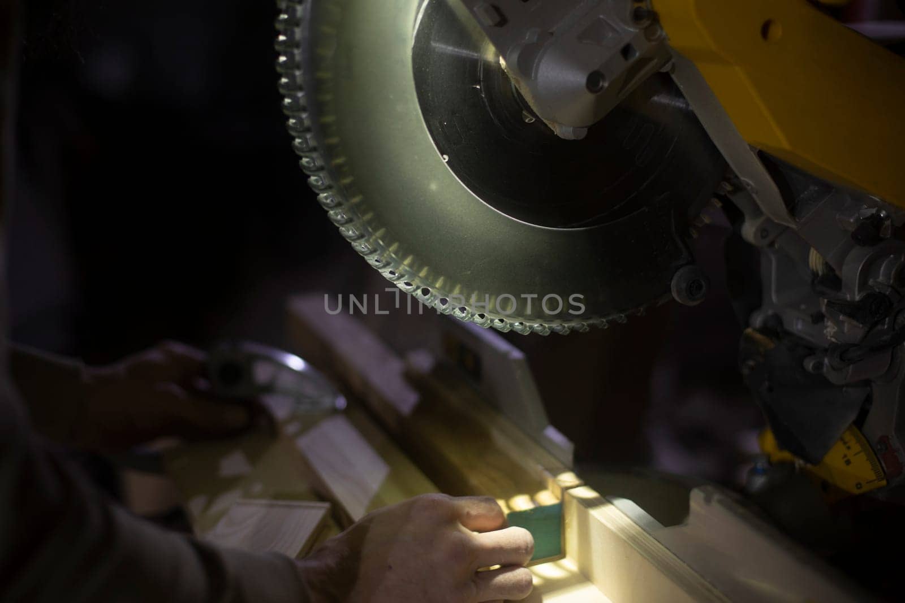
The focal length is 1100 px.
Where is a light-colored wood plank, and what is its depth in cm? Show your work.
Location: (432, 414)
Edge pixels: (289, 311), (557, 498)
Apparent size = sqrt((557 - 289)**2 + (498 - 311)**2) = 327 px
Physical size ~ 28.0 cm
Distance = focal length * physical size / apparent size = 1100 * 28.0 / 327 = 94.2 cm
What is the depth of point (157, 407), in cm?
98.0
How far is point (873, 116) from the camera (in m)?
0.650
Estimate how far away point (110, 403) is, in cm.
96.7
